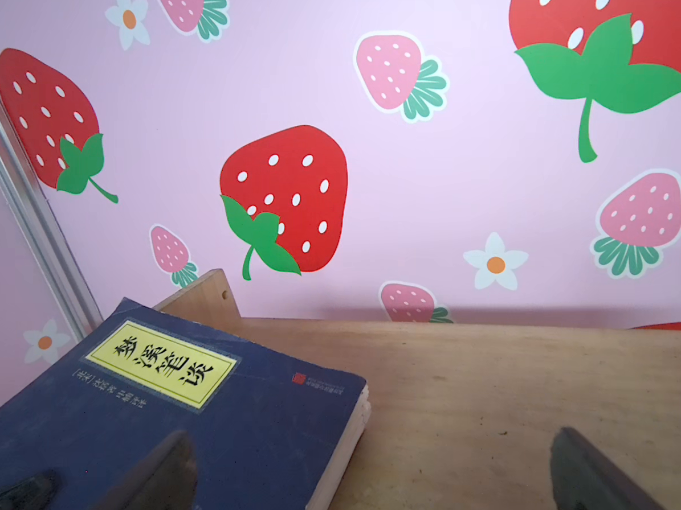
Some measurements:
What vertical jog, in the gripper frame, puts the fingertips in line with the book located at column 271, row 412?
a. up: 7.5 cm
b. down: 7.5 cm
b.
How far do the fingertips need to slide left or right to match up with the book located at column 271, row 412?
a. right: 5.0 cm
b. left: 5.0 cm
b.
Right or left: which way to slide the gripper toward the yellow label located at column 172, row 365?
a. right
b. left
b.
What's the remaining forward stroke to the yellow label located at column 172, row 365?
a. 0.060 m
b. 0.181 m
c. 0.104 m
c.
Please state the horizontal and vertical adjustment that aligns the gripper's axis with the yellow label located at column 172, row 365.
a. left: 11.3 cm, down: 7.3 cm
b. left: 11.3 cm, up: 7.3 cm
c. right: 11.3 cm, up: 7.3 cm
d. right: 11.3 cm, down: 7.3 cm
a.
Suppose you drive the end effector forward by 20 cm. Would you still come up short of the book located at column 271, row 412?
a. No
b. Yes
a.
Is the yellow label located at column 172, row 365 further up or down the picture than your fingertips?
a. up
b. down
a.
